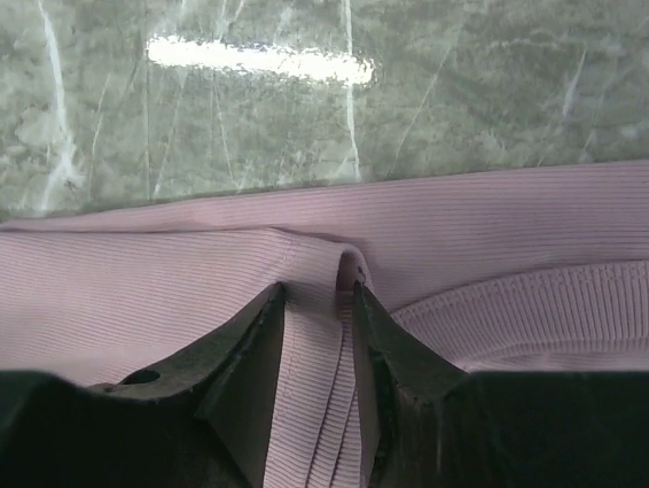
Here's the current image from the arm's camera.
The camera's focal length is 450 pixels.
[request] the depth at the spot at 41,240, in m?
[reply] 0.18 m
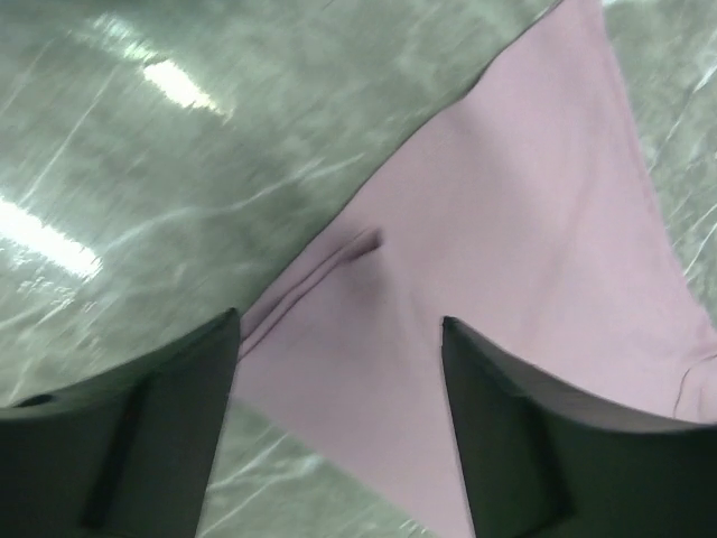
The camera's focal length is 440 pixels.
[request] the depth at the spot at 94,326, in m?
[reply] 0.20 m
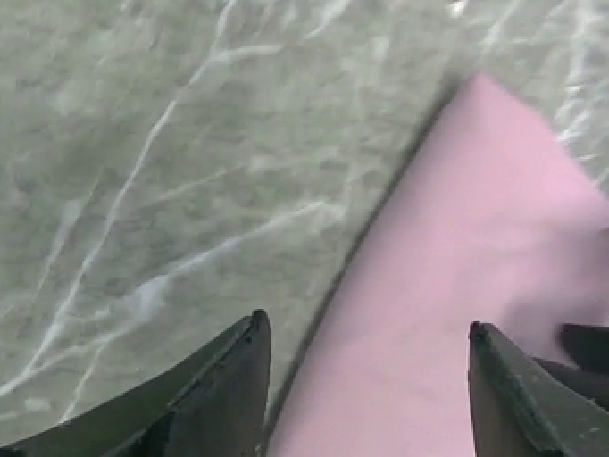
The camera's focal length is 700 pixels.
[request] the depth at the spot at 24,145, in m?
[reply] 0.24 m
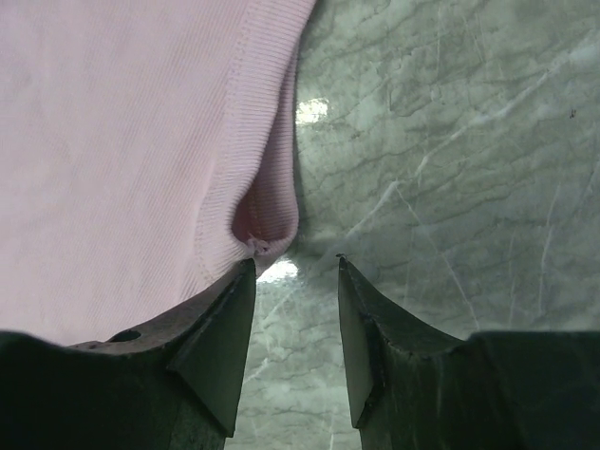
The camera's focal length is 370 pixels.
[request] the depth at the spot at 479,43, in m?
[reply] 0.12 m
